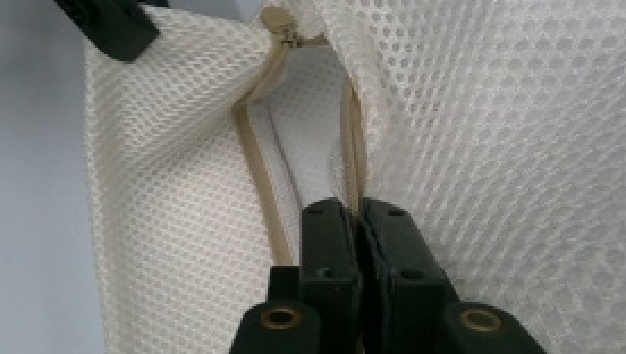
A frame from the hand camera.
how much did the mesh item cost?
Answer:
i can't tell the price from a photo.
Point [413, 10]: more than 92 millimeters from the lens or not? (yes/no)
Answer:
Yes
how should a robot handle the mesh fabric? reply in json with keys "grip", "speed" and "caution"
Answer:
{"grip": "light but firm pinch on the fabric", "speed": "slow", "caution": "avoid snagging or tearing the mesh"}
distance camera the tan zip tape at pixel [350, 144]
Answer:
~159 millimeters
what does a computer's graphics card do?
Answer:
it processes and renders the images that get shown on the screen.
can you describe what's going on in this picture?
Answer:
a black gripper is at the bottom of the view, with its jaws on the tan zipper edge of a white mesh item. the zipper is partly open, and another black piece is at the top left near the mesh. the background on the left is a plain bluish grey.
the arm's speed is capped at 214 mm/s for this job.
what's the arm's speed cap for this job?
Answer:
it's capped at 214 mm/s.
